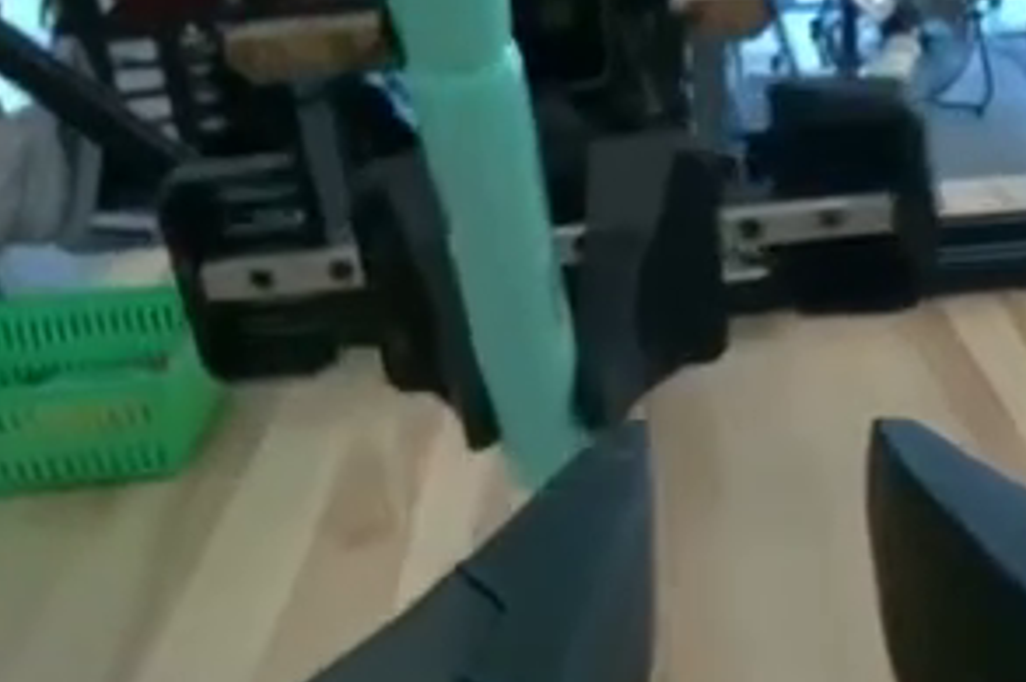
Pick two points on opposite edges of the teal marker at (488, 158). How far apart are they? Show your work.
Physical size ≈ 1.6 cm
Opposite edges: (431, 173), (536, 146)
Size in pixels = √((536 - 431)² + (173 - 146)²) = 108 px
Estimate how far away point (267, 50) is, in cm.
158.5
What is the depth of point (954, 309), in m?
0.617
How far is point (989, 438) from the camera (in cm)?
50.0
